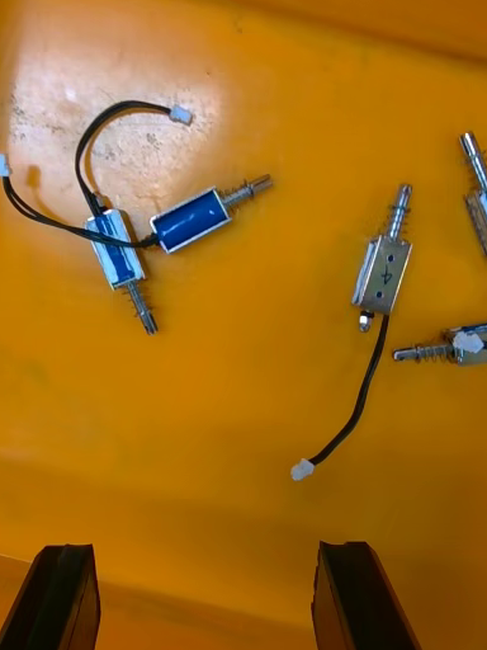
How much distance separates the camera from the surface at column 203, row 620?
~0.239 m
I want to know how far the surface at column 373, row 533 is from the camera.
~0.240 m
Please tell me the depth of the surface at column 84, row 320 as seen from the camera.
~0.217 m
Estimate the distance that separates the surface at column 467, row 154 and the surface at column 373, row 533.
~0.173 m
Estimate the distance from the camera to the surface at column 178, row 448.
~0.230 m
